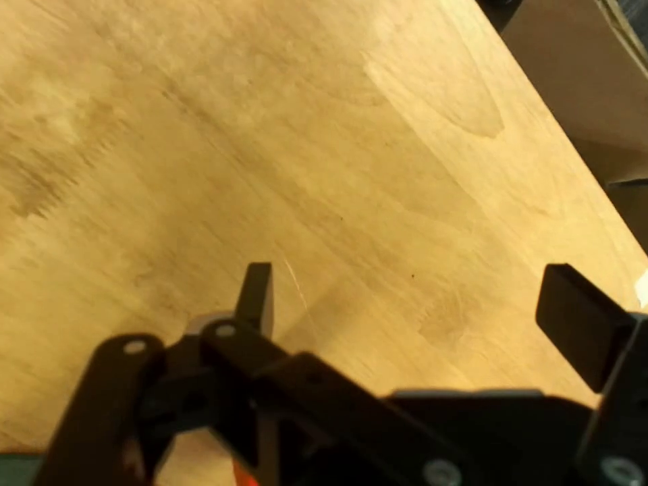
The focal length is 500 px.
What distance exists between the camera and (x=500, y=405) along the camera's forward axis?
0.094 m

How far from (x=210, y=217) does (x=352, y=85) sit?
3.79 inches

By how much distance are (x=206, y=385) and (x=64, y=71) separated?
15.6 centimetres

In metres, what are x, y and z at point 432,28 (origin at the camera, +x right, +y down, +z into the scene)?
(0.057, -0.112, 0.260)

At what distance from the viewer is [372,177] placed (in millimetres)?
263

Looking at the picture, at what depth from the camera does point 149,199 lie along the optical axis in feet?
0.726

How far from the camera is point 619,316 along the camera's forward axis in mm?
127

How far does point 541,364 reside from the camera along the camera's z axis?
332mm

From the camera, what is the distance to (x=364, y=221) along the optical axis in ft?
0.871

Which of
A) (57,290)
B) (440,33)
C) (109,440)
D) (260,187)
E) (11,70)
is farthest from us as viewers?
(440,33)

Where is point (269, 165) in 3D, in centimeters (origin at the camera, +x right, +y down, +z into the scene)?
(-2.6, -3.8, 24.0)

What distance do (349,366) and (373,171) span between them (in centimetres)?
10.8

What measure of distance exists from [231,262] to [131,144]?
0.070 meters

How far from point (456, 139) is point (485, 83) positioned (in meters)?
0.035

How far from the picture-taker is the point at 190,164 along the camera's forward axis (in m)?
0.226

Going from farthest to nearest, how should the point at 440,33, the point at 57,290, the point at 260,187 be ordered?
the point at 440,33 → the point at 260,187 → the point at 57,290

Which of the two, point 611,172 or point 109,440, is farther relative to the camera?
point 611,172

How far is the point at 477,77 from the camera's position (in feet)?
0.904

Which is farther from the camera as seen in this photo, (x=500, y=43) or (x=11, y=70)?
(x=500, y=43)

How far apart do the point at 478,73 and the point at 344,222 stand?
0.112 meters

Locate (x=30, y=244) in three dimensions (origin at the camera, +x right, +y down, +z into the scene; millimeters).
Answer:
(-123, 1, 206)

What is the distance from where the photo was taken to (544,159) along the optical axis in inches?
11.97

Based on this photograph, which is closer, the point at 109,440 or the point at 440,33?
the point at 109,440
